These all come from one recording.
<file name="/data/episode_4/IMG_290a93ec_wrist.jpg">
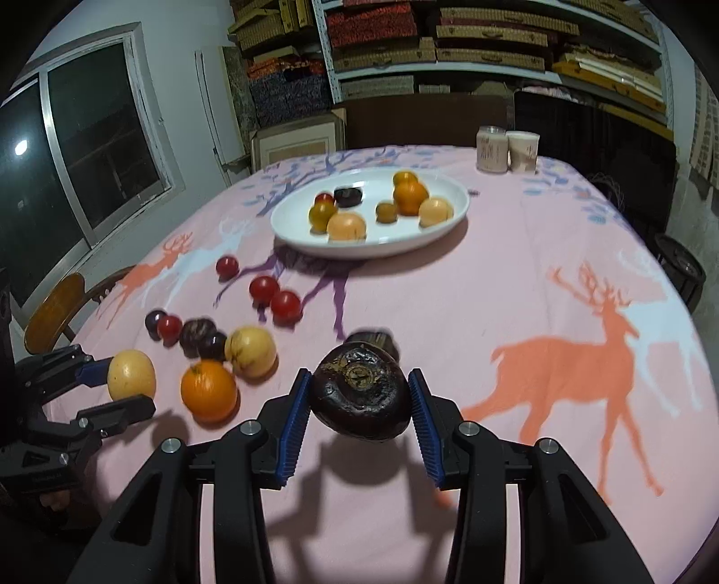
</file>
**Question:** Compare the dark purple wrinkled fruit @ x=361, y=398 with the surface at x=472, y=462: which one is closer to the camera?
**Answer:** The surface at x=472, y=462

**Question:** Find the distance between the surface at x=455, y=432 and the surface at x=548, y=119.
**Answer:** 138.2 cm

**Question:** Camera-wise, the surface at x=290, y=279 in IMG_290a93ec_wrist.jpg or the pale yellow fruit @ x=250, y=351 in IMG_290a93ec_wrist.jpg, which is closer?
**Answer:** The pale yellow fruit @ x=250, y=351 in IMG_290a93ec_wrist.jpg

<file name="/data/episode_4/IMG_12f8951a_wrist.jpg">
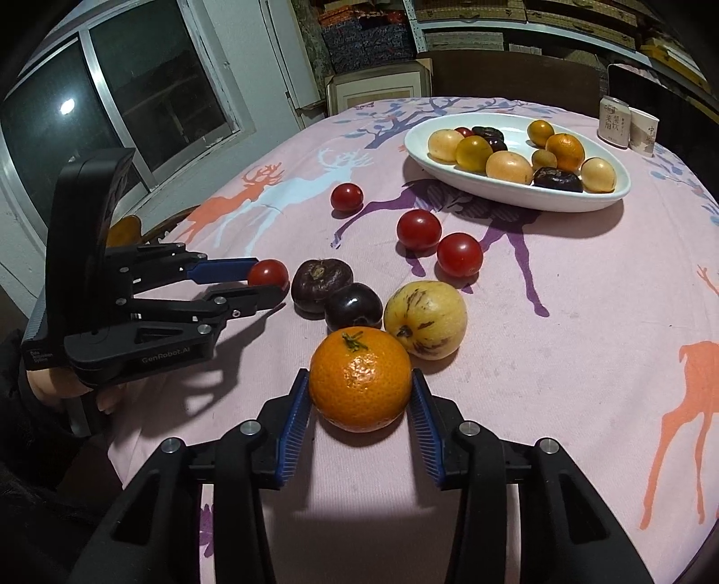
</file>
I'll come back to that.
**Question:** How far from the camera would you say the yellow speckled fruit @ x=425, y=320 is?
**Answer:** 11.8 cm

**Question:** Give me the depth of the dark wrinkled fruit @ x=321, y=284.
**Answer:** 17.1 cm

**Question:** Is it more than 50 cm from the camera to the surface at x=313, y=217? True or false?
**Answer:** False

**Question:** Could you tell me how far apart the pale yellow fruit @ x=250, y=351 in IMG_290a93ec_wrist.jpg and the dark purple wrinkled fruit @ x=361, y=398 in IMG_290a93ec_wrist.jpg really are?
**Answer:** 11.3 cm

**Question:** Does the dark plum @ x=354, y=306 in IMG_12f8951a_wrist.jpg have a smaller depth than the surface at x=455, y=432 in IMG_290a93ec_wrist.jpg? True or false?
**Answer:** False

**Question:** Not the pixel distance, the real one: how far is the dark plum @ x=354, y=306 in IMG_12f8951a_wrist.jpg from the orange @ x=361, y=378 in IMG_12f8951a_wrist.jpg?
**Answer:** 5.7 cm

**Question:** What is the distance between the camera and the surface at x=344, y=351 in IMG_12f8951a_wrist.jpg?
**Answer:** 10.5 cm

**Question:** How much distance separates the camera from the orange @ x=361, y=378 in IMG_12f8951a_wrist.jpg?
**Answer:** 9.8 cm

